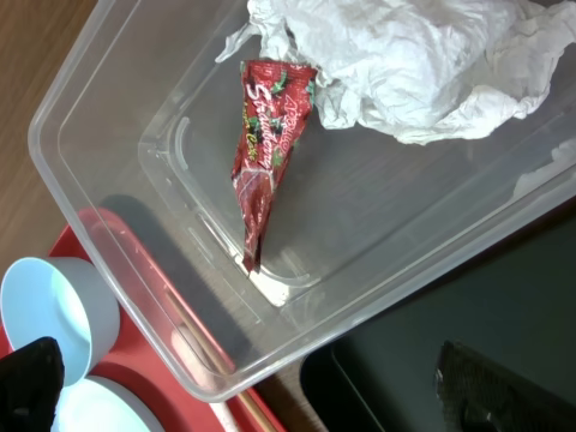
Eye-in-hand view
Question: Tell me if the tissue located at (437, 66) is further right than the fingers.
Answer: yes

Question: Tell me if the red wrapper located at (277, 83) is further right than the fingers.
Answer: yes

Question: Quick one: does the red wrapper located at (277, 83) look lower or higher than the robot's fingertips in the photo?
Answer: higher

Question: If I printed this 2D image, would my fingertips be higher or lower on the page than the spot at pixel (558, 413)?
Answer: higher

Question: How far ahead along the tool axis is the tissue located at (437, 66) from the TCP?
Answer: 0.087 m

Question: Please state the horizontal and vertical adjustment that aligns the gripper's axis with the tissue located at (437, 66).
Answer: 0.072 m to the right, 0.061 m up

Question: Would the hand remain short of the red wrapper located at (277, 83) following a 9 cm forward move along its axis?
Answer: yes

